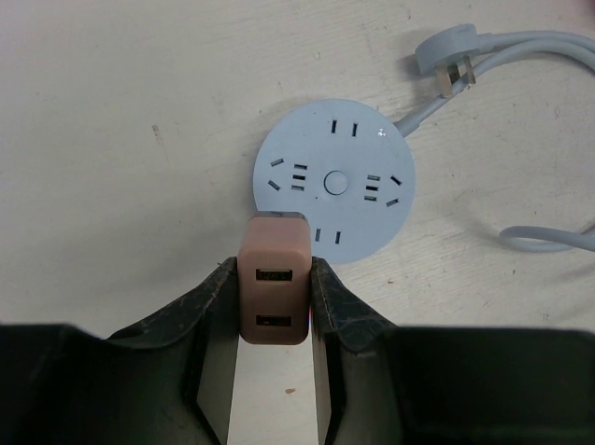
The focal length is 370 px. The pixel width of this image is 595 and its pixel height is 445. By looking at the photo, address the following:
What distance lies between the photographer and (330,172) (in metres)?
0.222

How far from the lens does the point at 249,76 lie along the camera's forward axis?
240mm

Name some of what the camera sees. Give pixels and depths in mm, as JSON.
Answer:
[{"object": "salmon-pink plastic USB plug block", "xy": [275, 292], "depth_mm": 128}, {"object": "round pale-blue plastic socket hub", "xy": [333, 181], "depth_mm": 222}]

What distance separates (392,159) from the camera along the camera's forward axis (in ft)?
0.741

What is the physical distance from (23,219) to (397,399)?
0.276m

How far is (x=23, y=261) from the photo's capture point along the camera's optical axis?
9.28 inches

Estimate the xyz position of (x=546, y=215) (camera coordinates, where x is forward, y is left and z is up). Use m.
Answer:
(0.272, -0.184, 0.005)

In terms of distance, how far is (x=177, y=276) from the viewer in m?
0.247

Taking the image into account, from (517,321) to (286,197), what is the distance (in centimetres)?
20.3

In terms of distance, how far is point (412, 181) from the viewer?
228mm

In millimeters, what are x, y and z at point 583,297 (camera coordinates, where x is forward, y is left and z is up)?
(281, -219, -57)

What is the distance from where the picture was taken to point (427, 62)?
229mm

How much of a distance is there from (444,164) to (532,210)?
0.077 metres

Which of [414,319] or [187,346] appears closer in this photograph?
[187,346]

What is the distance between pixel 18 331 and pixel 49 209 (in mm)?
243

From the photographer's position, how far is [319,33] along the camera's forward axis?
0.796ft

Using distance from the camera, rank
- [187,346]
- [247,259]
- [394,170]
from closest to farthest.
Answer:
[187,346] → [247,259] → [394,170]

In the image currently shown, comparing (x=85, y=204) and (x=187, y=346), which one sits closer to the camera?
(x=187, y=346)
